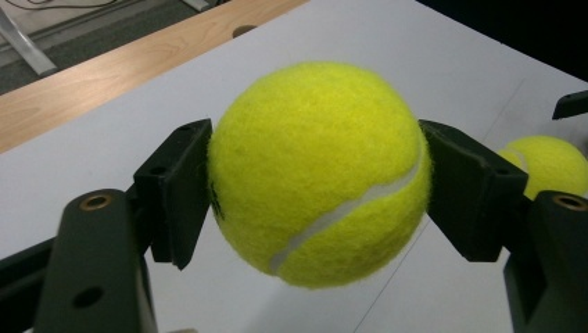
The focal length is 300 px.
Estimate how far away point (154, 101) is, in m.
0.30
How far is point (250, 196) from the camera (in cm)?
6.2
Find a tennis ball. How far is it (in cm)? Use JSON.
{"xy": [319, 163], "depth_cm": 5.7}
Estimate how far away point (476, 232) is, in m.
0.08
